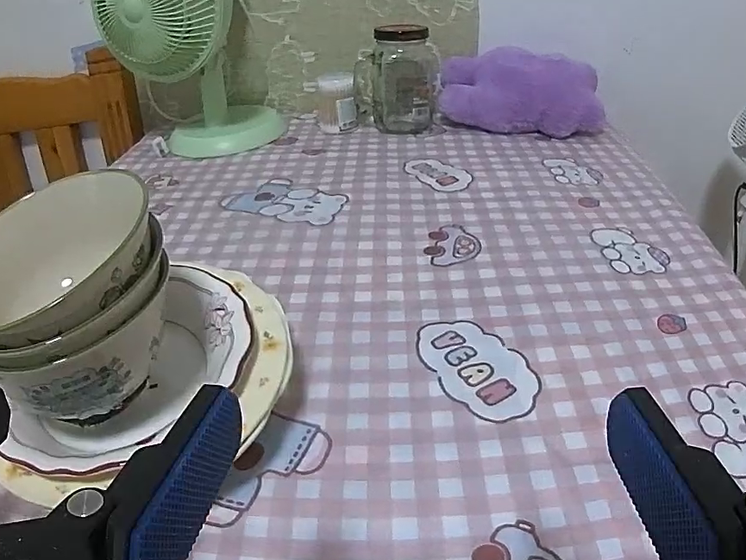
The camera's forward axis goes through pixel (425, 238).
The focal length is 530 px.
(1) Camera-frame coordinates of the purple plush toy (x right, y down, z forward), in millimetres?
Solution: (111, -216, 683)
